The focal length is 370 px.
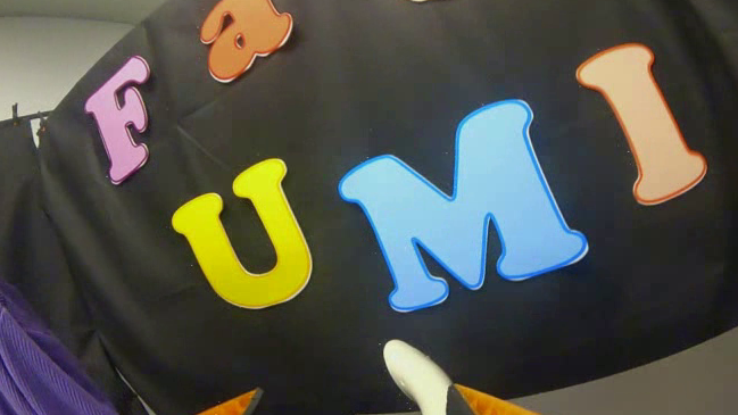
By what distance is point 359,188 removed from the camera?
2.089ft

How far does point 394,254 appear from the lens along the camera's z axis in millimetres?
629

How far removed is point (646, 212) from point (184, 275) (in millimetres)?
902

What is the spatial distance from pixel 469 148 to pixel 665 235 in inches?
14.48

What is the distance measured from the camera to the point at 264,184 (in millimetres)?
687

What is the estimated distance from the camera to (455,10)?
0.536 metres

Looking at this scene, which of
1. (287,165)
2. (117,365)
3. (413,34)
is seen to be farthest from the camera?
(117,365)

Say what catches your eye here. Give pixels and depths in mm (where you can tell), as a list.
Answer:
- purple ribbed garment (5, 345)
- grey floor (706, 414)
- black booth wall (409, 288): 625 mm

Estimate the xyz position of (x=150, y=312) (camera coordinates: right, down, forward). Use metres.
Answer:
(-0.524, 0.280, 0.753)

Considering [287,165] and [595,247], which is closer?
[595,247]

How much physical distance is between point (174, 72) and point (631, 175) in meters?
0.937

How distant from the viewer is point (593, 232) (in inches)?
19.96

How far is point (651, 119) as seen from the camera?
0.439m

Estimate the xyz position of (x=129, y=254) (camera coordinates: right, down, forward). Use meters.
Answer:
(-0.586, 0.121, 0.772)

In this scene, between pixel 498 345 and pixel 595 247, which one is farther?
pixel 498 345

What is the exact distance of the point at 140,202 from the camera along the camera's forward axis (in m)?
0.769

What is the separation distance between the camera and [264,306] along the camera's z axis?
0.690 meters

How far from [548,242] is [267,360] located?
1.952 feet
